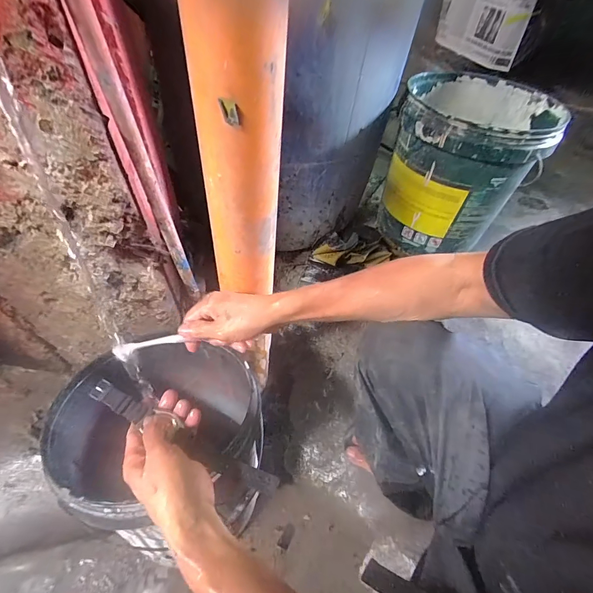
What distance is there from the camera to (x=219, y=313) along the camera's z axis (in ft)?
1.305

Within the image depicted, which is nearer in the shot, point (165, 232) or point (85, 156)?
point (85, 156)

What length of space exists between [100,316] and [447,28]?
1850 millimetres

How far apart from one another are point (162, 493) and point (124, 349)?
0.577 feet

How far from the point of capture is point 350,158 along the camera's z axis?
2.183 ft

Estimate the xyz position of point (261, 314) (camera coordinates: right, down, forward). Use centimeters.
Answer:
(-4.1, 2.1, 38.9)

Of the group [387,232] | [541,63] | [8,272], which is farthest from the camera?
[541,63]

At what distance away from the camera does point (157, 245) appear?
55.0cm

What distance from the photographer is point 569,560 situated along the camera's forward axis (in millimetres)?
242

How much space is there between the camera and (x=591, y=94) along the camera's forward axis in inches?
48.11

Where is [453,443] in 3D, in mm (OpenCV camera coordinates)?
(176, 165, 372)

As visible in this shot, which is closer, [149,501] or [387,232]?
[149,501]

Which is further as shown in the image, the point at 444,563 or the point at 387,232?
the point at 387,232

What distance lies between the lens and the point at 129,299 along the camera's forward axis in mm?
560

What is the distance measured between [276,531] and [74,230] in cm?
64.0

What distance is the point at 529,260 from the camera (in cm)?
30.1

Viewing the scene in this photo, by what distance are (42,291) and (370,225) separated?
0.734m

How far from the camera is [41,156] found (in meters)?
0.355

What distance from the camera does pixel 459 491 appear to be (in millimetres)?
356

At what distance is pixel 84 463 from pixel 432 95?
978 millimetres

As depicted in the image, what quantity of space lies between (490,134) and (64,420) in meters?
0.819

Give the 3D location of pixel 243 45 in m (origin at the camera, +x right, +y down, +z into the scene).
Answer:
(-0.039, -0.185, 0.244)

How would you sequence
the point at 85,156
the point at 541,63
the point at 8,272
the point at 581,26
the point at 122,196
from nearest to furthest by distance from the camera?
the point at 85,156, the point at 122,196, the point at 8,272, the point at 581,26, the point at 541,63
